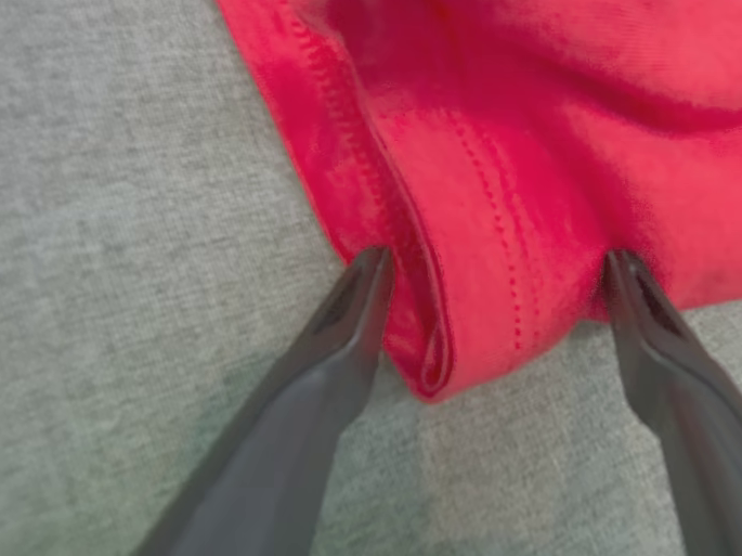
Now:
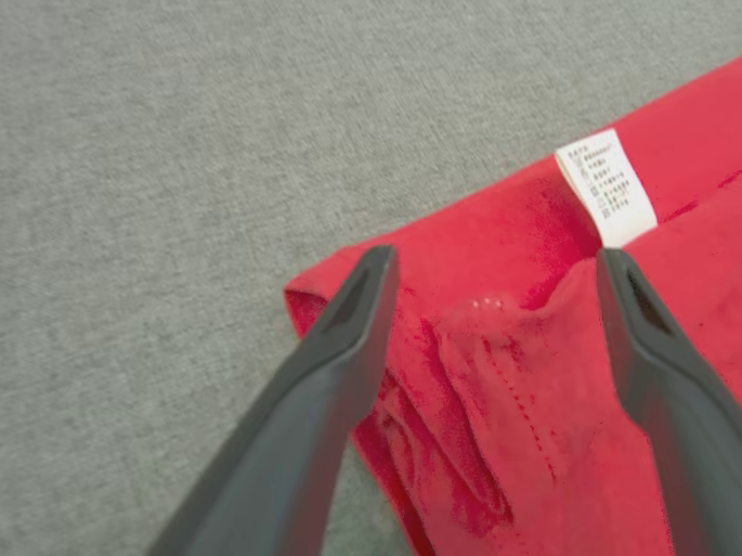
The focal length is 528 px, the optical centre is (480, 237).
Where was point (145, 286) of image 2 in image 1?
[81, 163]
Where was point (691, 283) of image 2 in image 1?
out of view
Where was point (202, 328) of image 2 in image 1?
[171, 239]
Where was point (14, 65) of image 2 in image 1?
out of view
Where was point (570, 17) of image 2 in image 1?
out of view
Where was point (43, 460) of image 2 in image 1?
out of view
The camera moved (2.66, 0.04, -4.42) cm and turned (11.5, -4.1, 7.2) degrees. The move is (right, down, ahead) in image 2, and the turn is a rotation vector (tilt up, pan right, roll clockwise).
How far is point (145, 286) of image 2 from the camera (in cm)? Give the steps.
Match in image 1: (81, 163)
Lens distortion: too large to triangulate
Estimated depth ≈ 13.0 cm
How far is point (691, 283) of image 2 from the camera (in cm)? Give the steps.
Match in image 1: out of view, so can't triangulate
Estimated depth ≈ 15.9 cm
